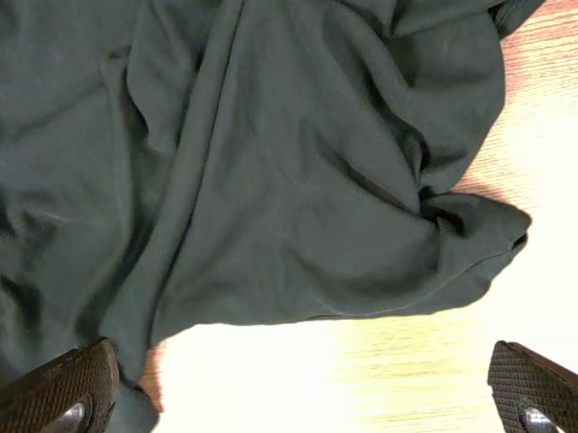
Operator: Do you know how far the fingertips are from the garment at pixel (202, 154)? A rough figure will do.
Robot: ~21 cm.
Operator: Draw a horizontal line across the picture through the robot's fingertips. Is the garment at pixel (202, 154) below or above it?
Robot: Above.
